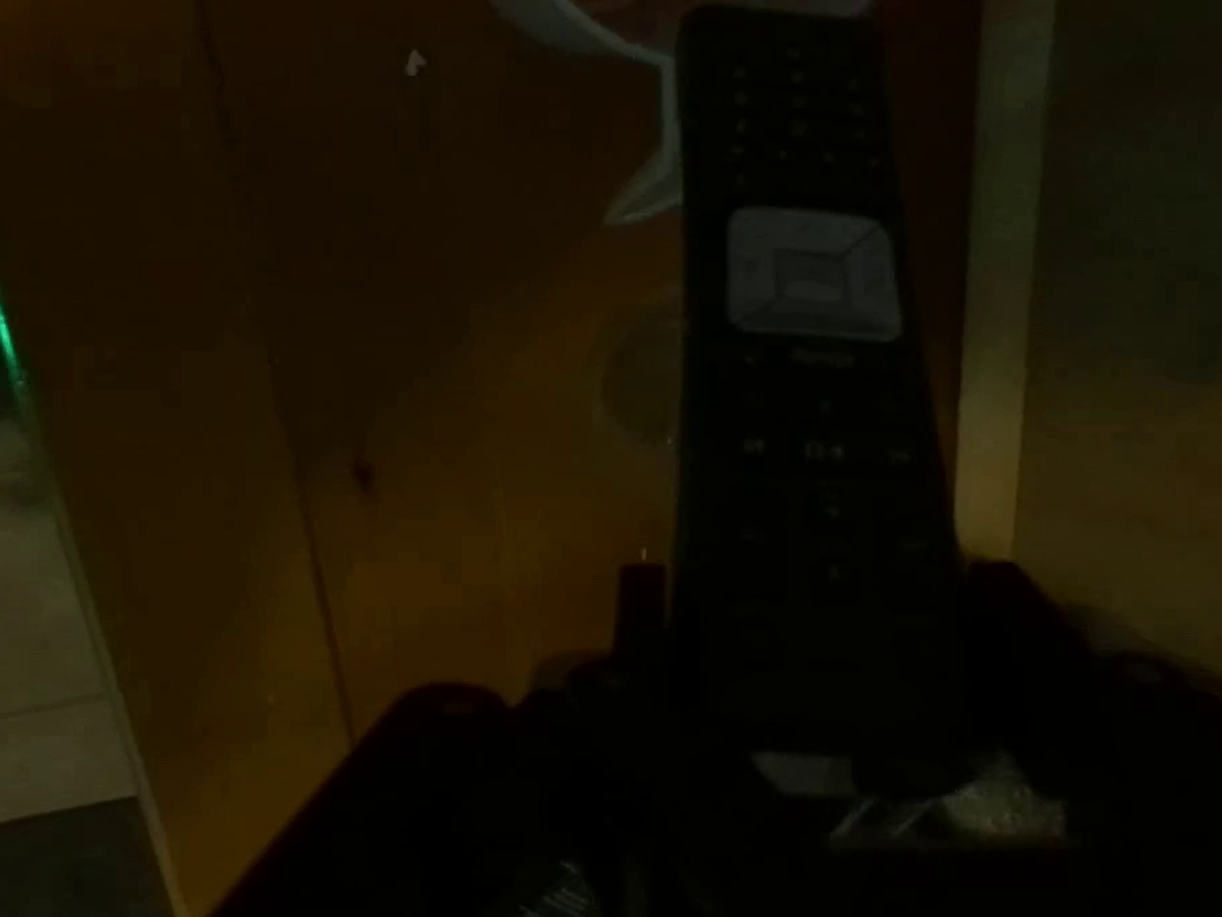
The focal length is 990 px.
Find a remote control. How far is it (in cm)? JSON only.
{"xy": [818, 552], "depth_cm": 15.6}
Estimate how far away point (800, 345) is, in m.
0.177
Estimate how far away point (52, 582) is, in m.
1.230
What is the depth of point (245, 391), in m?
0.372
